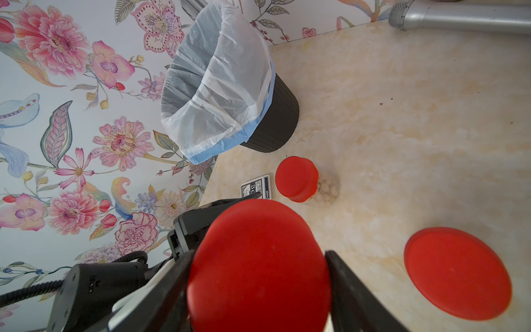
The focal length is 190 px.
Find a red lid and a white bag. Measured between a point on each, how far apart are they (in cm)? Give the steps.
Red lid: at (297, 173), depth: about 30.0 cm
White bag: at (218, 77), depth: about 28.6 cm
Offset in the image plane: about 18.6 cm
Depth offset = 30.0 - 28.6 = 1.4 cm
Distance = sqrt(offset in the image plane^2 + depth offset^2) = sqrt(18.6^2 + 1.4^2) = 18.7 cm
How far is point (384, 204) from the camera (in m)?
0.317
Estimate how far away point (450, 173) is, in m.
0.273
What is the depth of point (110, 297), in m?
0.174
